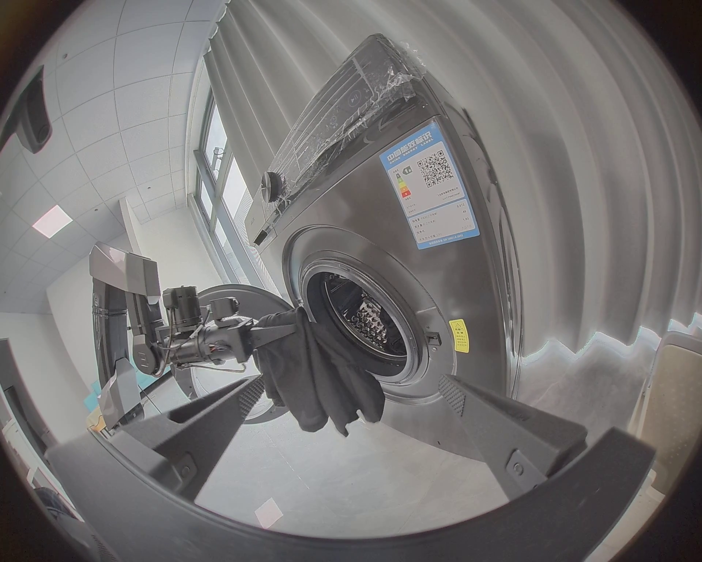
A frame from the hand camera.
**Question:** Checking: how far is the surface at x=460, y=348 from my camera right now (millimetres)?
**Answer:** Roughly 221 mm.

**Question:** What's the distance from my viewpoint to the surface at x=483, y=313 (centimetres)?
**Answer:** It's about 18.0 cm away.

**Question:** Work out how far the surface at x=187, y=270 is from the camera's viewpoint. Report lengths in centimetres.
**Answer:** I'd estimate 298.3 cm.

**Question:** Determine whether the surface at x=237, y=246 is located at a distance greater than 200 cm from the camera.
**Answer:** Yes

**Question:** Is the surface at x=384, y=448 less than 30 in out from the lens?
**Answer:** Yes

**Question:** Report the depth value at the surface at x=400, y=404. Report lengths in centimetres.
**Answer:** Maybe 42.2 cm.

